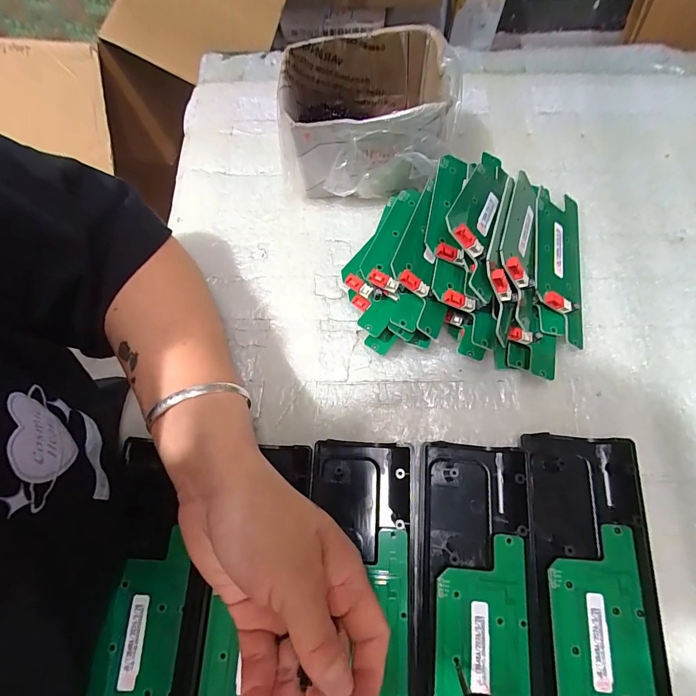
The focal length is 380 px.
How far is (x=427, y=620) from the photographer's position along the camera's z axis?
0.232 meters

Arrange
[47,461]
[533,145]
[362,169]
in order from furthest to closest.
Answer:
[533,145], [362,169], [47,461]

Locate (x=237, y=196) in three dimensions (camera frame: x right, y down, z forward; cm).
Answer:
(-10.1, -13.8, 34.5)

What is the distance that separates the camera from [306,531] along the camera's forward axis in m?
0.173

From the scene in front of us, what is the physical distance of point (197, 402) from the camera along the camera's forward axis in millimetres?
202

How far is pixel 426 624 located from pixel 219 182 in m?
0.381

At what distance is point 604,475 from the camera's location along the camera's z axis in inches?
10.20

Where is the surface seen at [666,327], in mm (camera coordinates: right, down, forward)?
(248, -16, 295)

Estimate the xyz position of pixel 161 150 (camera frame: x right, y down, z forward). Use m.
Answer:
(-0.380, -0.402, 0.772)

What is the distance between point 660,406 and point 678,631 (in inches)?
5.53

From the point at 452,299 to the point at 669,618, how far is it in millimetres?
239

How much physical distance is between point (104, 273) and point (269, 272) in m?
0.124

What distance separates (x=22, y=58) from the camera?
0.574 meters

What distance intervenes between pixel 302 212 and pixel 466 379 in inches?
7.93

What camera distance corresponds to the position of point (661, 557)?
24.6 centimetres

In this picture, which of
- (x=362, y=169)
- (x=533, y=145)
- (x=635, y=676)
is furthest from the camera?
(x=533, y=145)

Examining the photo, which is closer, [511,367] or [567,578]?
[567,578]

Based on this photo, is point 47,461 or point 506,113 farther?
point 506,113

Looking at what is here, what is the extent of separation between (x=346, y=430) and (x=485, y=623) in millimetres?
144

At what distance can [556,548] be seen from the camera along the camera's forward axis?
24.5 cm

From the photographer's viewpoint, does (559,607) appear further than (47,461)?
Yes

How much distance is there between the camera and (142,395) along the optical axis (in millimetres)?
221

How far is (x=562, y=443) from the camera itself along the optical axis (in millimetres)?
264
